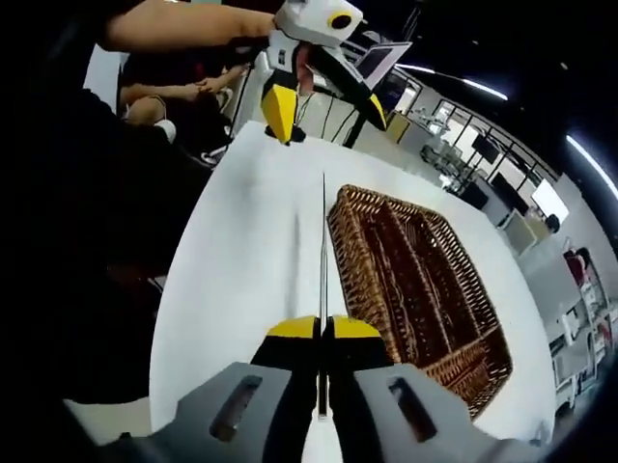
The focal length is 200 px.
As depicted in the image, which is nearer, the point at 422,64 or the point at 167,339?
the point at 167,339

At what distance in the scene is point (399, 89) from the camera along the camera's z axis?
4368 mm

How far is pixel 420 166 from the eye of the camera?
12.820 ft

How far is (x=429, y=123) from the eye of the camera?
13.997 feet

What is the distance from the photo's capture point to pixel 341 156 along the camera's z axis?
50.1 centimetres

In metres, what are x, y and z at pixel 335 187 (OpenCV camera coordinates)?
(0.029, -0.070, 0.377)

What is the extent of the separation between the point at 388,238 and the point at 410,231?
0.278 feet

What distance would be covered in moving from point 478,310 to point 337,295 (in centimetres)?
26.2

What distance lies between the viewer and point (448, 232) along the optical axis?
0.352 metres

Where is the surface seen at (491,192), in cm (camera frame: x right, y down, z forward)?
(333.7, -63.7, 289.9)

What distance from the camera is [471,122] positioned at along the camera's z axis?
376.8 centimetres

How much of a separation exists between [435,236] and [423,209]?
72 mm

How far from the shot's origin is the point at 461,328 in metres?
0.206

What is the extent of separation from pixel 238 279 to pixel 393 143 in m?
4.985

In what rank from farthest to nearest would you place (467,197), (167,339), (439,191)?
(467,197), (439,191), (167,339)

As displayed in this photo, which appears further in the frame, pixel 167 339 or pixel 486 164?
pixel 486 164

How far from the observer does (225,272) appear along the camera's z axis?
0.186 m

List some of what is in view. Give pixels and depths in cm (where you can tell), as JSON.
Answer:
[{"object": "knife", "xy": [323, 251]}, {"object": "wicker tray", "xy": [425, 280], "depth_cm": 21.6}]
